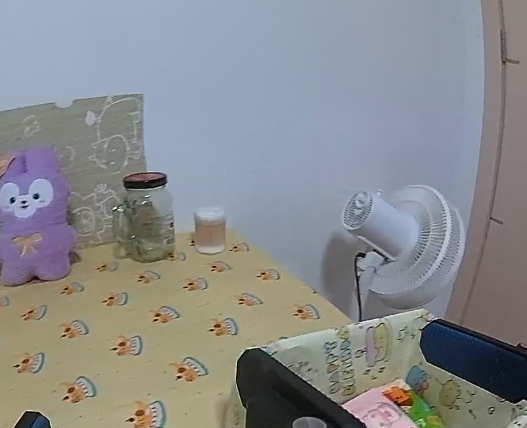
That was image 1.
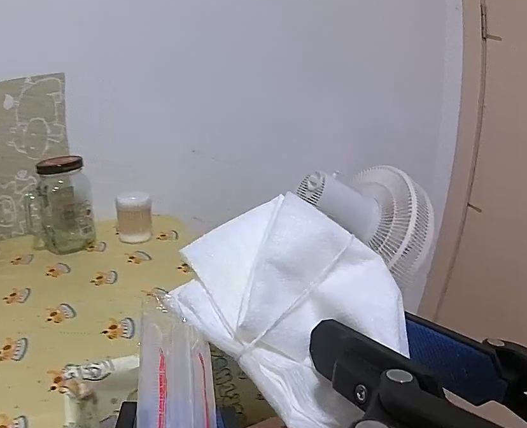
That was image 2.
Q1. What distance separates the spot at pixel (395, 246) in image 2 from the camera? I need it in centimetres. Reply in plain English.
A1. From where the picture was taken, the spot at pixel (395, 246) in image 2 is about 69.3 centimeters away.

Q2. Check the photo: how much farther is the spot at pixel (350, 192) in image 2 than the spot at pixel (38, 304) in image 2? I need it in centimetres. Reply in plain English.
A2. Taking the spot at pixel (38, 304) in image 2 as the reference, the spot at pixel (350, 192) in image 2 is farther away by 33.4 centimeters.

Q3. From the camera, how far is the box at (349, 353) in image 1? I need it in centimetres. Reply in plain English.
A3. The distance between the camera and the box at (349, 353) in image 1 comes out to 30.8 centimeters.

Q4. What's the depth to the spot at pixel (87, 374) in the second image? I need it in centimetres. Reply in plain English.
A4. Seen from the camera, the spot at pixel (87, 374) in the second image lies at a depth of 18.2 centimeters.

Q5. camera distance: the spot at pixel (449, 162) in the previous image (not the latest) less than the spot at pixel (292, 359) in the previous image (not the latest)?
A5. No.

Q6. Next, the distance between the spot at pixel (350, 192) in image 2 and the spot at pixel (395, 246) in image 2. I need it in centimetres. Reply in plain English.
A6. The vector from the spot at pixel (350, 192) in image 2 to the spot at pixel (395, 246) in image 2 has a length of 12.8 centimeters.

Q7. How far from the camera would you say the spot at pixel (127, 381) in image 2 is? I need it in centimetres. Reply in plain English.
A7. The camera sees the spot at pixel (127, 381) in image 2 at a depth of 19.5 centimeters.

